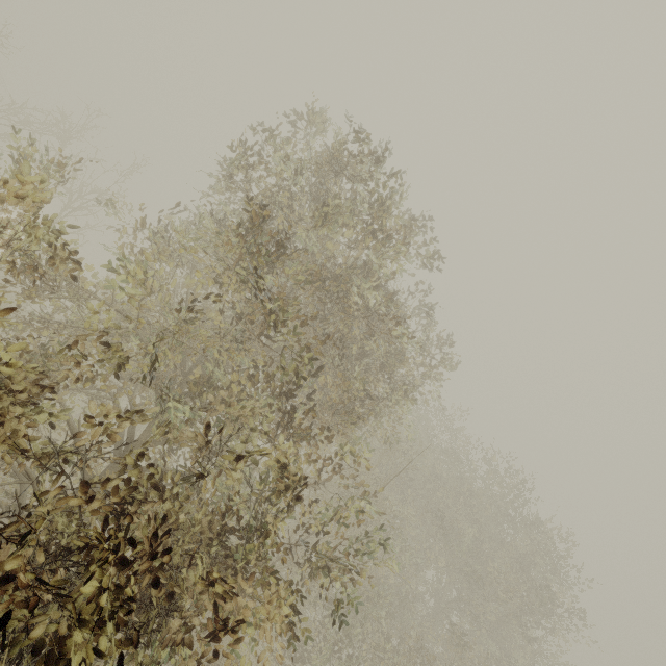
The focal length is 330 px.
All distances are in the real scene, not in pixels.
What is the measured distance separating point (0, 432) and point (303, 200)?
4862mm

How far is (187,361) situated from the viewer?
9.42 metres

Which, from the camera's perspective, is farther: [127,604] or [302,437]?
[302,437]

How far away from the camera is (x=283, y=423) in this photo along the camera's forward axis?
5.61m

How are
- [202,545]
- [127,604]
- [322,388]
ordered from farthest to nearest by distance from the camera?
[322,388]
[202,545]
[127,604]

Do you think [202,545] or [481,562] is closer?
[202,545]

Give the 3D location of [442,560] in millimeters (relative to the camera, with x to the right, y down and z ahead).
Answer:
(4211, 8722, 12773)

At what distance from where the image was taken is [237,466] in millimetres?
4012

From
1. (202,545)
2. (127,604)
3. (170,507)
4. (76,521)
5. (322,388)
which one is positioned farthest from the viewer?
(322,388)

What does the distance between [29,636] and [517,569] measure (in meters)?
15.5

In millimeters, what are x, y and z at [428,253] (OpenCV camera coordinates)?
(2021, -1689, 7066)

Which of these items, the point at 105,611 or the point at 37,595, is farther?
the point at 105,611

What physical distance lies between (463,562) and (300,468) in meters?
13.3

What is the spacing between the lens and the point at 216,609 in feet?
10.5

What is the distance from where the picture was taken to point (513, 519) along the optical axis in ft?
49.2

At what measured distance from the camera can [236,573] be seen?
4.34m

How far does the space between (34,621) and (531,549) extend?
56.2 ft

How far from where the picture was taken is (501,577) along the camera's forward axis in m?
12.5

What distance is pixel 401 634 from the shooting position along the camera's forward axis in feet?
48.1

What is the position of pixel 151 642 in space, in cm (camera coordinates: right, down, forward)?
(-210, 358, 385)

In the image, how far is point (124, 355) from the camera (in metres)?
3.58

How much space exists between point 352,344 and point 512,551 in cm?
1365

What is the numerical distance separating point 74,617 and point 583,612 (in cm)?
1767
